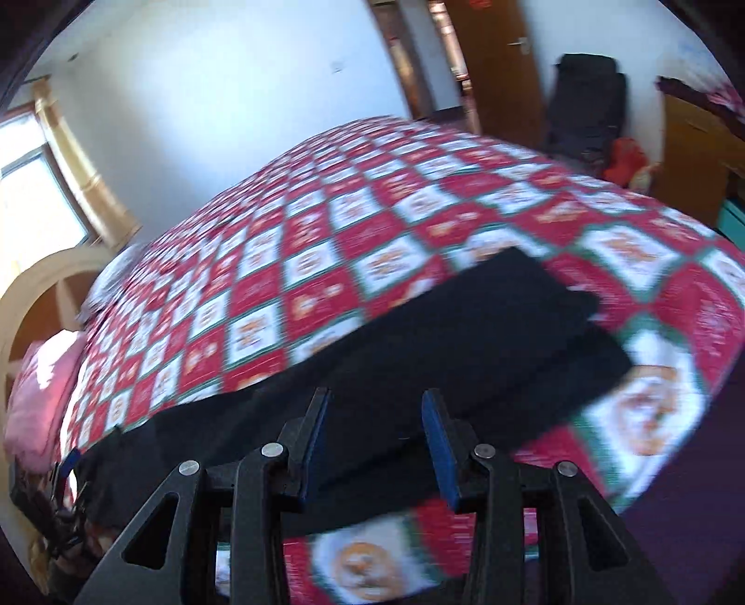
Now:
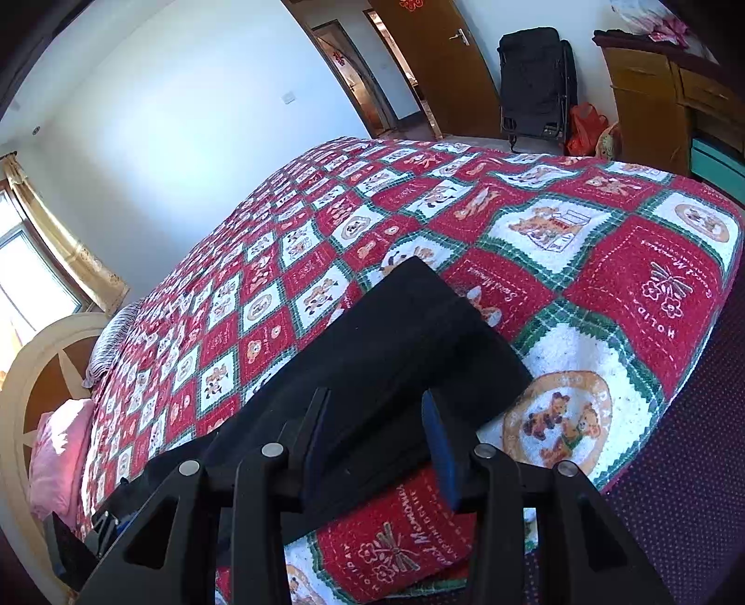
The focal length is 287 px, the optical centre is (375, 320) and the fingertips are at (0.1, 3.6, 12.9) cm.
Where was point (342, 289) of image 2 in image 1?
[418, 260]
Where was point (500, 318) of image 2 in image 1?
[601, 316]
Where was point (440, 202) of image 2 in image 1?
[518, 201]
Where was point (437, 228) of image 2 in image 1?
[521, 225]
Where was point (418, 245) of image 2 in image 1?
[503, 236]
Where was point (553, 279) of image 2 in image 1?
[641, 295]
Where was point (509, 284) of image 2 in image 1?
[605, 290]
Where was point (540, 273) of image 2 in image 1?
[630, 287]
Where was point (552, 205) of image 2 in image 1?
[628, 232]
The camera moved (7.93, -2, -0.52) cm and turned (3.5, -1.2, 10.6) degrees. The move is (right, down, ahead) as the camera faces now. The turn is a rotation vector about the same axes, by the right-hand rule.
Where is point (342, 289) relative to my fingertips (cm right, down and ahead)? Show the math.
Same point in image 1: (418, 260)
Lens distortion: small
Corrected for the turn = (418, 260) rotated by (-3.5, 1.2, -10.6) degrees = (414, 271)
Shift in x = 414 − 342 = 72 px
Pixels from centre = 414 − 375 = 39 px
Depth = (focal length × move right − pixels from centre × move ahead) / shift = (287 × 7.93 − 39 × (-0.52)) / 72 = (2275.91 − (-20.28)) / 72 = 2296.19 / 72 = 31.9 cm
Right of the camera = (x − centre x) × depth / focal length = (342 − 375) × 31.9 / 287 = -3.7 cm
Down from the camera = (y − centre y) × depth / focal length = (289 − 320) × 31.9 / 287 = -3.4 cm
Offset = (right, down, depth) − fingertips = (-3.7, -3.4, 31.9) − (0.1, 3.6, 12.9) = (-3.8, -7.0, 19.0) cm
If I closed now, would that point be between the fingertips? no
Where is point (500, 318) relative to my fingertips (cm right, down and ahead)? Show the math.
Same point in image 1: (601, 316)
Lens distortion: too large to triangulate
Depth by eye ≈ 14.5 cm
Right of the camera ≈ 6.8 cm
Down from the camera ≈ -0.1 cm
Offset = (right, down, depth) − fingertips = (6.8, -0.1, 14.5) − (0.1, 3.6, 12.9) = (6.7, -3.7, 1.6) cm
If I closed now, would that point be between the fingertips? no
